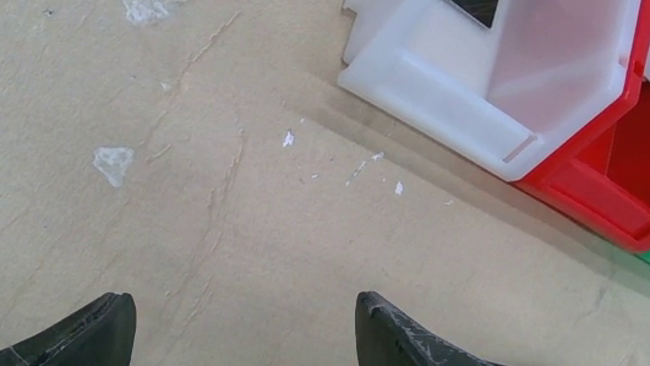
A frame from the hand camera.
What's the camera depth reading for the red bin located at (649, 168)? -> Around 0.339 m.
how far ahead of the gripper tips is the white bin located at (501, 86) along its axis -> Around 0.186 m.
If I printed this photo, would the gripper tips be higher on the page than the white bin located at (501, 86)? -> No.
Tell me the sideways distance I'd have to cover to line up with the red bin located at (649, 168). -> Right by 0.255 m.
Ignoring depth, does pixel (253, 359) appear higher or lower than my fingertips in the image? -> Lower.
